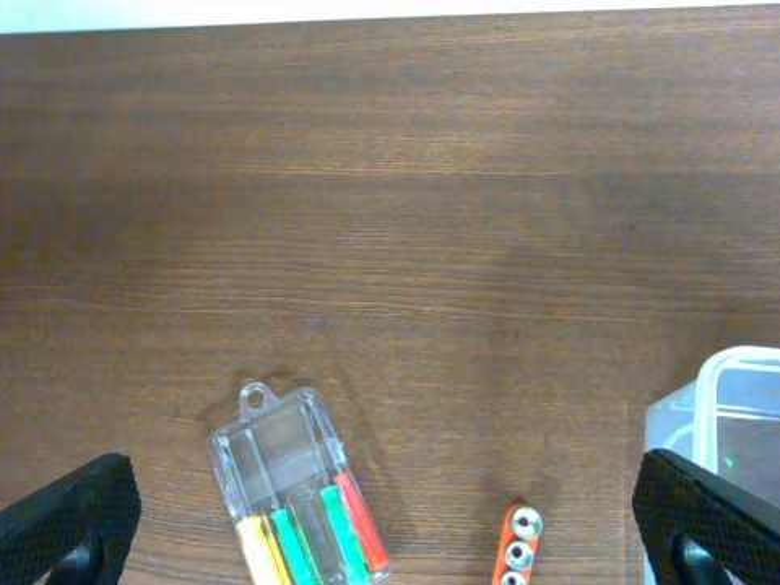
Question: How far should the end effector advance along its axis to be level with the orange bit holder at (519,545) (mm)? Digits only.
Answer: 124

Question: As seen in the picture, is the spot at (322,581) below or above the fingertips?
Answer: below

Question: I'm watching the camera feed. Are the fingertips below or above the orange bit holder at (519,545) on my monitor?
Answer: above

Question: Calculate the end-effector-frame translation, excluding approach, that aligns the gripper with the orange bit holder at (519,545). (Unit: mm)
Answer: right by 70, down by 173

